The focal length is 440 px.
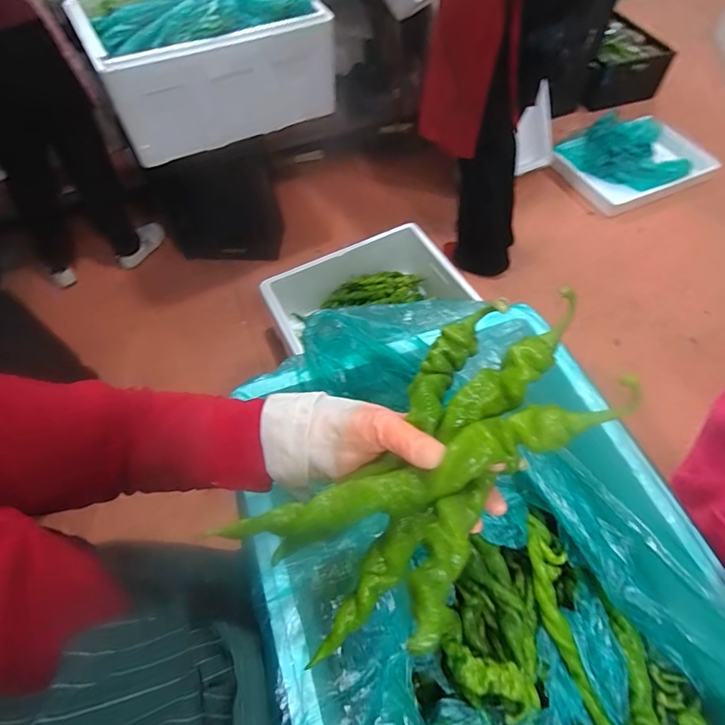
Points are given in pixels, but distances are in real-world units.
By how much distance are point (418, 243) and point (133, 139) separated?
0.936 meters

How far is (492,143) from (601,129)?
725 millimetres

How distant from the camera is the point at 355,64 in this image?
6.590ft

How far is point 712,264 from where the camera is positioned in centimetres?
197.3

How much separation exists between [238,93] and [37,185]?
1131mm

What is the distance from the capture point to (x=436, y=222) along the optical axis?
6.475 ft

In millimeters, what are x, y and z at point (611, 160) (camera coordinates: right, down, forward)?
(1181, -957, 2087)

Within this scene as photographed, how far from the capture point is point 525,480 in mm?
576

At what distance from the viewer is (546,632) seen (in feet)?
1.709

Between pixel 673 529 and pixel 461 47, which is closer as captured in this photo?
pixel 673 529

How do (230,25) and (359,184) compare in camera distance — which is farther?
(359,184)

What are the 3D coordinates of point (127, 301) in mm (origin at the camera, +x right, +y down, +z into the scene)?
(-983, -254, 1844)

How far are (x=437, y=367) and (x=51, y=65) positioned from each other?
169.2 cm

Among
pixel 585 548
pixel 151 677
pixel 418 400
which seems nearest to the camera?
pixel 151 677

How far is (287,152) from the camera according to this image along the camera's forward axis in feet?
6.404

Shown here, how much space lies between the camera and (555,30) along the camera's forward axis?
1.048 m

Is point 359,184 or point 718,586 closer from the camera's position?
point 718,586

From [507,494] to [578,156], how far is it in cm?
218.6

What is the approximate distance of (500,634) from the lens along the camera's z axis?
1.685ft

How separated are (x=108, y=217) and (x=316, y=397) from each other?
6.448 ft

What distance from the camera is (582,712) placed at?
1.634 ft

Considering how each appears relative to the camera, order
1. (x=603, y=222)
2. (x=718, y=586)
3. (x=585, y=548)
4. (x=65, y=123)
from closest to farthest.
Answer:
(x=718, y=586)
(x=585, y=548)
(x=65, y=123)
(x=603, y=222)

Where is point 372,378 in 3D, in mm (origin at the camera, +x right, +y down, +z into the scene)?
(13, 22, 596)
